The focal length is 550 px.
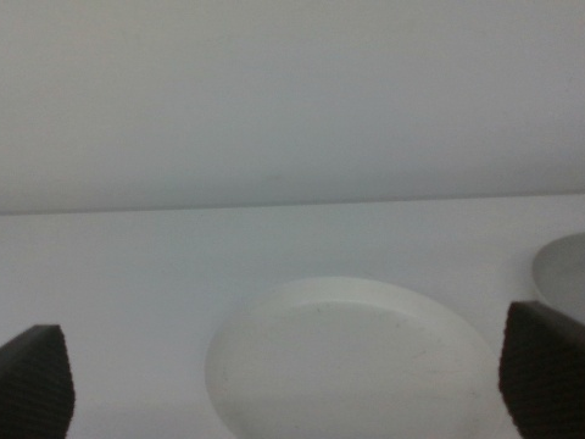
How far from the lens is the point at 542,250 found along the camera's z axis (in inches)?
19.09

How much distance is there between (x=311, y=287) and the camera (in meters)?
0.428

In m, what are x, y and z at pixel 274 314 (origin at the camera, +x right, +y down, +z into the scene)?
(-0.013, 0.071, 0.414)

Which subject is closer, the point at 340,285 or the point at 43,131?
the point at 340,285

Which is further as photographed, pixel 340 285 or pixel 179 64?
pixel 179 64

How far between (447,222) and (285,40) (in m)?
0.240

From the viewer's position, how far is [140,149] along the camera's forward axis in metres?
0.586

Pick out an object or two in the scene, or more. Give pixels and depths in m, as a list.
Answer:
- cream-white bowl (354, 354): 0.379 m

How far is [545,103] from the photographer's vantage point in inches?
24.31

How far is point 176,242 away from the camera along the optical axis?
0.507 metres

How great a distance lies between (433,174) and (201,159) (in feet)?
0.871

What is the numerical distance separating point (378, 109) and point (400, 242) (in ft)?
0.536

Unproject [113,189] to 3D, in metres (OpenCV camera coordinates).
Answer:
(-0.198, -0.033, 0.605)

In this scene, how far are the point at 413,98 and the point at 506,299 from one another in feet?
0.826

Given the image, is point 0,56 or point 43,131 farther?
point 43,131

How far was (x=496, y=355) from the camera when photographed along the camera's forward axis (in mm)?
378

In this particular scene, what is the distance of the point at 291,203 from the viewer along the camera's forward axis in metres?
0.640

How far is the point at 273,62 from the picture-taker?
21.98 inches
